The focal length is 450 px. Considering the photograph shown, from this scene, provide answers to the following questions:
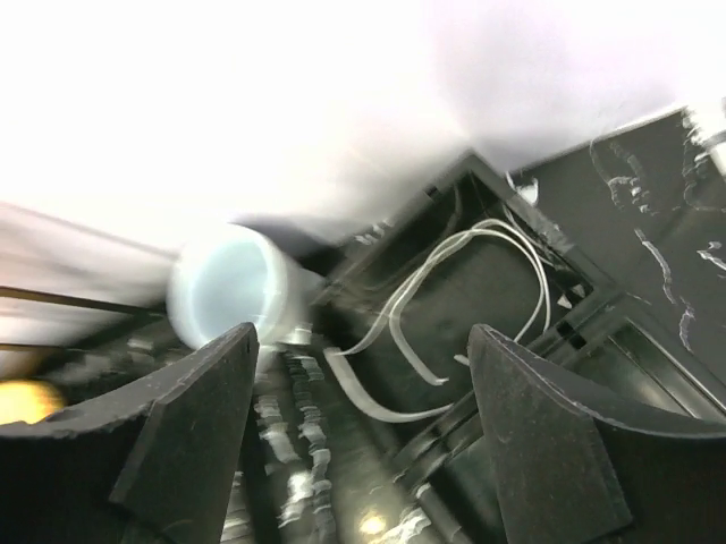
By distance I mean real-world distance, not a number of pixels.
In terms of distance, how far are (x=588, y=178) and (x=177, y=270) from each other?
1.047ft

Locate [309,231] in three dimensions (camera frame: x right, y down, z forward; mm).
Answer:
(-46, -36, 351)

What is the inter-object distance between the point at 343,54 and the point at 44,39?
11.2cm

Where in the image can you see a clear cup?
(221, 283)

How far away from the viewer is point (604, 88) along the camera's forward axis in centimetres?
26.4

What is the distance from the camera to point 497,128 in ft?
0.912

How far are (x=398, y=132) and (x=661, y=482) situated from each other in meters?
0.232

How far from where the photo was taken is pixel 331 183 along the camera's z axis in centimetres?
29.3

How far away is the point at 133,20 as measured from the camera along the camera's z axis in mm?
157

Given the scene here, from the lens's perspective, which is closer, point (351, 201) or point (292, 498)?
point (351, 201)

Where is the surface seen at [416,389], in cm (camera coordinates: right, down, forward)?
(3.7, 8.5, 33.6)

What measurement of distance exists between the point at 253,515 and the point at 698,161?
1.408 ft

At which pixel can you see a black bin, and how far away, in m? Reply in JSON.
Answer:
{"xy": [567, 266], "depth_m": 0.252}

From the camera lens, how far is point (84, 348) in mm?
399

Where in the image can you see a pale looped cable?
(454, 295)

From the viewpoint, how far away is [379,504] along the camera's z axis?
33.0cm

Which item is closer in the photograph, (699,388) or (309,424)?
(699,388)

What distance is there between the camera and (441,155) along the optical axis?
29.3 cm

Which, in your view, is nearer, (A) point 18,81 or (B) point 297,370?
(A) point 18,81

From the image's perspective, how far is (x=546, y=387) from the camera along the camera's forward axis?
9.1 cm
